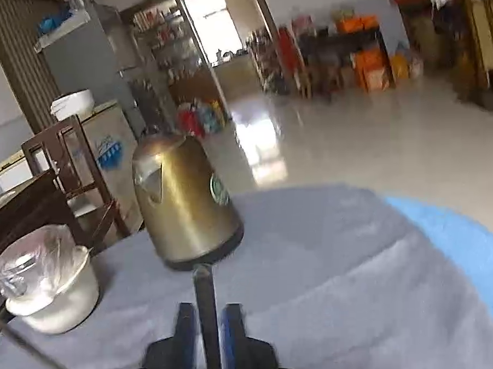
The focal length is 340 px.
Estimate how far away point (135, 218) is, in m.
2.242
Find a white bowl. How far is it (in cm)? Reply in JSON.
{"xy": [79, 103], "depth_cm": 213.6}
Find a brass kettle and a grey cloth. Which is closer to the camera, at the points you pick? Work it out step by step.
Brass kettle: at (192, 219), depth ≈ 52.3 cm
Grey cloth: at (359, 305), depth ≈ 35.8 cm
Depths: 35.8 < 52.3
Closer to the camera: grey cloth
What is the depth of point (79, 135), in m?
1.496
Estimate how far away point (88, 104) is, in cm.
217.3
